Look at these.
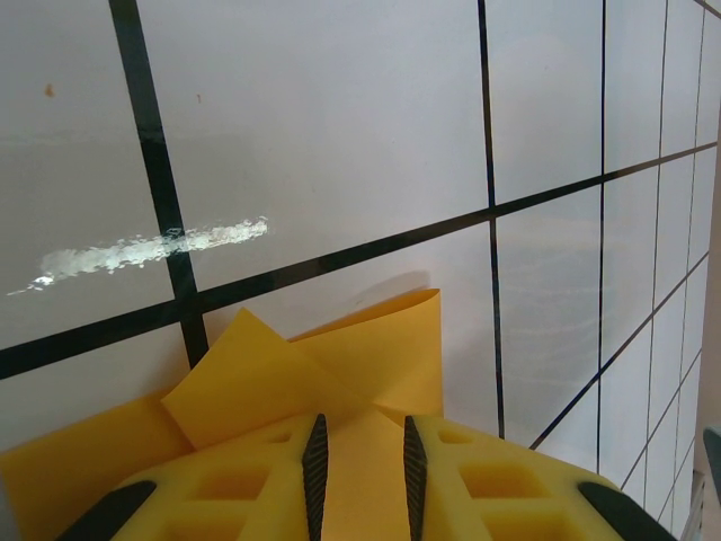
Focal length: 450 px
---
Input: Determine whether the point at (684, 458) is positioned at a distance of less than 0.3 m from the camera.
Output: nope
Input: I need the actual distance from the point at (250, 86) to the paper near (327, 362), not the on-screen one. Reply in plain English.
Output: The vector from the point at (250, 86) to the paper near (327, 362) has a length of 0.058 m.
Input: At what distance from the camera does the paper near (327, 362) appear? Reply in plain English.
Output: The paper near (327, 362) has a depth from the camera of 0.098 m.
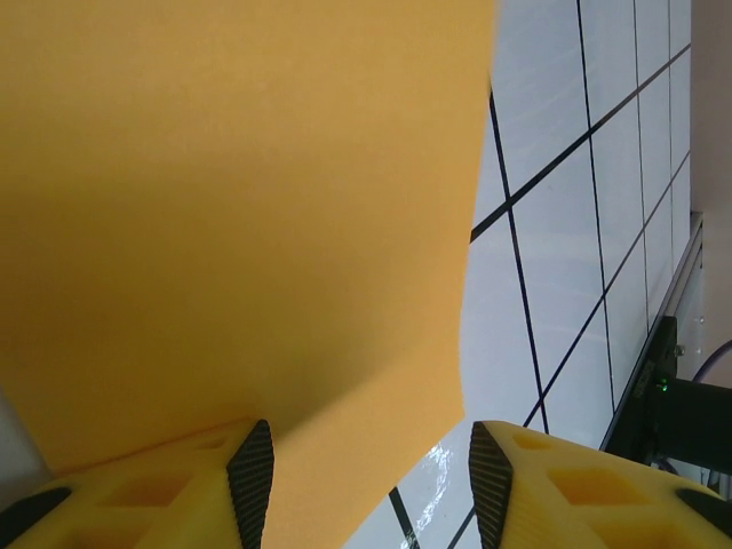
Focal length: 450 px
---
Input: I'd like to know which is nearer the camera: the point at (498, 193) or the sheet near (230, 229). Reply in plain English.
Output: When the point at (498, 193) and the sheet near (230, 229) are compared by distance to the camera, the closer is the sheet near (230, 229).
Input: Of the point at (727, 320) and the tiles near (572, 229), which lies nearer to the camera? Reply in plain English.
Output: Between the point at (727, 320) and the tiles near (572, 229), the one that comes first in depth is the tiles near (572, 229).
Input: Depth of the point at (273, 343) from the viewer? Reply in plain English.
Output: The scene depth at the point at (273, 343) is 0.098 m.
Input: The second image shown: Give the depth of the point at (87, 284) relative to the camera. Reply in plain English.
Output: The camera sees the point at (87, 284) at a depth of 0.071 m.
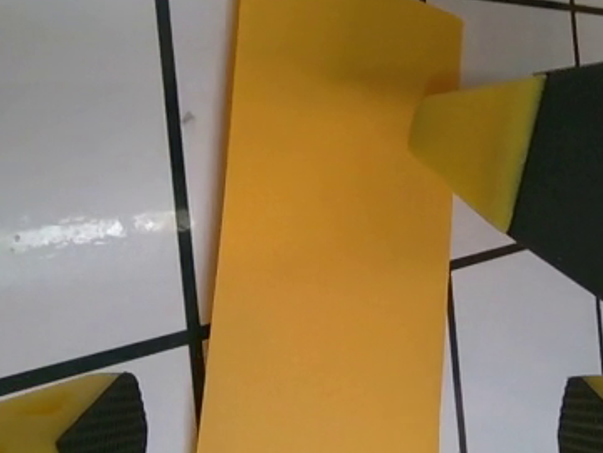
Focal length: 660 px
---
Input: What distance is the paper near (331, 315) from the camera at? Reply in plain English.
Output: The paper near (331, 315) has a depth from the camera of 0.205 m.
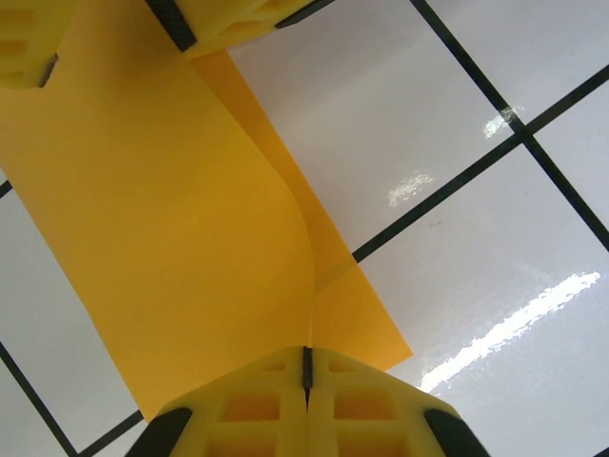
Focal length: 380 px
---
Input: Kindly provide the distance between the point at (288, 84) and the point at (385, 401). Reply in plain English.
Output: From the point at (288, 84) to the point at (385, 401) it is 0.104 m.
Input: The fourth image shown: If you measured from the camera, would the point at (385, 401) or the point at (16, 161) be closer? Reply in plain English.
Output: Of the point at (385, 401) and the point at (16, 161), the camera is closer to the point at (385, 401).
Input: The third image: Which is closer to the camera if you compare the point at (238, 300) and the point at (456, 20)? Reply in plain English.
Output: Out of the point at (238, 300) and the point at (456, 20), closest to the camera is the point at (238, 300).
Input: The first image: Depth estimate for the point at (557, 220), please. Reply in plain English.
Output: Measured from the camera, the point at (557, 220) is 0.175 m away.
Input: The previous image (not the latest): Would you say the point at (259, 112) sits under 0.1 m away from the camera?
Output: nope
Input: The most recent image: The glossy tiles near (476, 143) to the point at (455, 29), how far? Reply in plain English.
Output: The estimated distance from the point at (455, 29) to the glossy tiles near (476, 143) is 0.038 m.
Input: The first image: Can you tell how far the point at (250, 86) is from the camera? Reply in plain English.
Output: The z-distance from the camera to the point at (250, 86) is 0.080 m.
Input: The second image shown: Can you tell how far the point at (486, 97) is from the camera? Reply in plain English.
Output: Seen from the camera, the point at (486, 97) lies at a depth of 0.159 m.
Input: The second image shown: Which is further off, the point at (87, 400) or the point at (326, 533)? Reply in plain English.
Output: Between the point at (87, 400) and the point at (326, 533), the more distant from the lens is the point at (326, 533).
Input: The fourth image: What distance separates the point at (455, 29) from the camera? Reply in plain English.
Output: The distance from the camera to the point at (455, 29) is 0.123 m.
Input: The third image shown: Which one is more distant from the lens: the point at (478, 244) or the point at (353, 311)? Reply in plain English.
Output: Checking the point at (478, 244) against the point at (353, 311), the farther from the camera turns out to be the point at (478, 244).
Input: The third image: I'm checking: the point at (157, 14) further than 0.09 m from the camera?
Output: yep
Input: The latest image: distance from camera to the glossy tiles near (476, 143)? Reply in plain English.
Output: The estimated depth of the glossy tiles near (476, 143) from the camera is 0.124 m.
